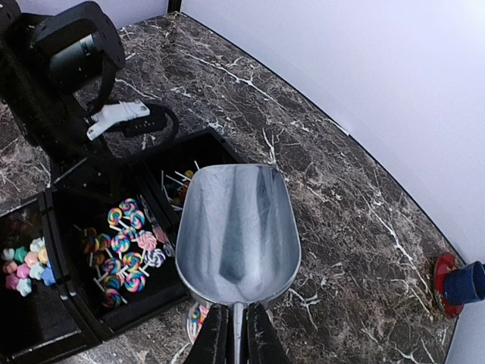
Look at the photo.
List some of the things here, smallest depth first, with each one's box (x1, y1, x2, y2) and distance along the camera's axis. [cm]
pastel star candy: [16, 278, 32, 297], 23.0 cm
pastel star candy: [17, 263, 30, 279], 24.1 cm
pastel star candy: [29, 262, 45, 281], 24.6 cm
swirl lollipop: [102, 288, 127, 309], 24.9 cm
pastel star candy: [14, 246, 28, 263], 25.3 cm
pastel star candy: [30, 237, 45, 253], 26.6 cm
swirl lollipop: [124, 271, 146, 293], 27.5 cm
black plastic bin: [45, 168, 187, 340], 28.2 cm
swirl lollipop: [111, 233, 130, 259], 29.6 cm
swirl lollipop: [138, 231, 158, 259], 30.2 cm
swirl lollipop: [107, 208, 129, 232], 31.7 cm
swirl lollipop: [130, 210, 145, 230], 31.9 cm
red round base: [433, 253, 464, 318], 44.6 cm

